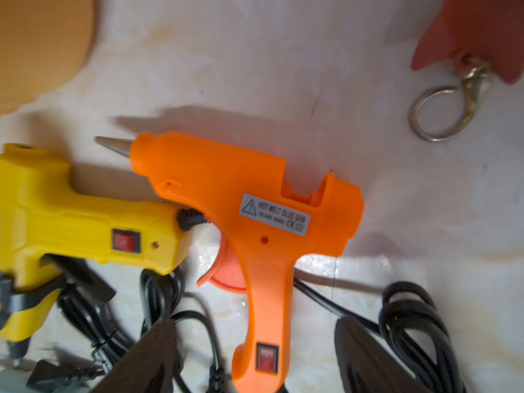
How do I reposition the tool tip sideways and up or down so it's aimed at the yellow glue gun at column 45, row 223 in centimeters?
10.7 centimeters to the left and 2.7 centimeters up should do it.

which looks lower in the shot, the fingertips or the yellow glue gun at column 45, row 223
In the shot, the fingertips appear lower than the yellow glue gun at column 45, row 223.

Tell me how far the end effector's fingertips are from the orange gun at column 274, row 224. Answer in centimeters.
Roughly 4.4 centimeters.

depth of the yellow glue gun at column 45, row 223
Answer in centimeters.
Its depth is about 12.0 centimeters.

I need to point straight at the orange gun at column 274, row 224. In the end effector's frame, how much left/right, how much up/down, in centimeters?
The in-plane displacement from the gripper axis to the orange gun at column 274, row 224 amounts to 0.9 centimeters to the right and 3.9 centimeters up.

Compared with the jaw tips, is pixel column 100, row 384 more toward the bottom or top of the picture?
Pixel column 100, row 384 is nearer the bottom of the picture than the jaw tips.

